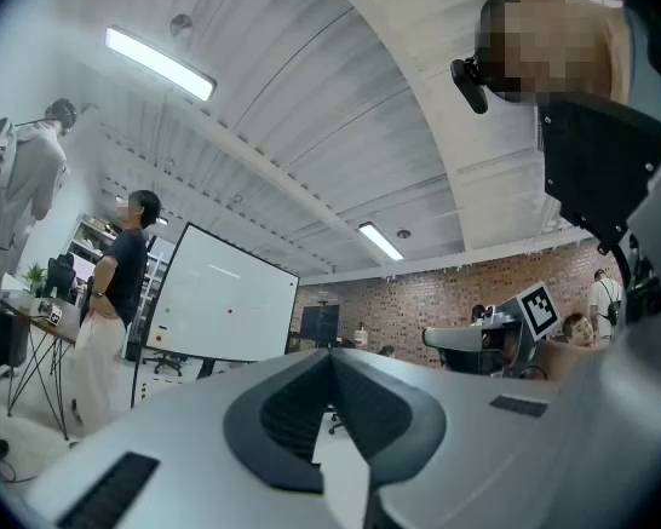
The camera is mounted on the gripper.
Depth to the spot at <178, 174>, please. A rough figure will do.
around 345 cm
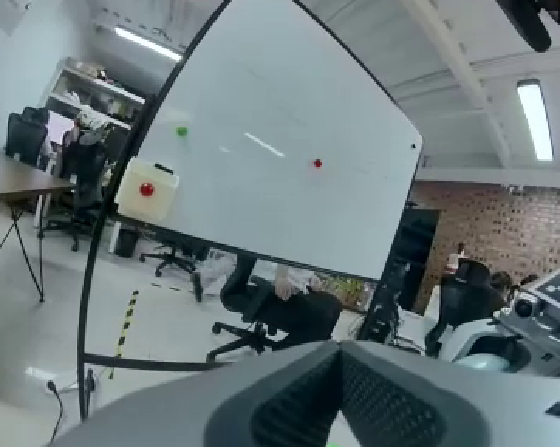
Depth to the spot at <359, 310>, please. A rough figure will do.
around 505 cm
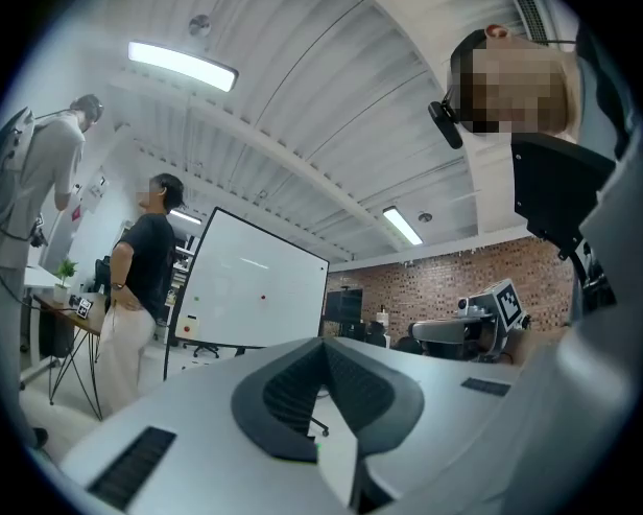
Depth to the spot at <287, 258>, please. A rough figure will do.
around 207 cm
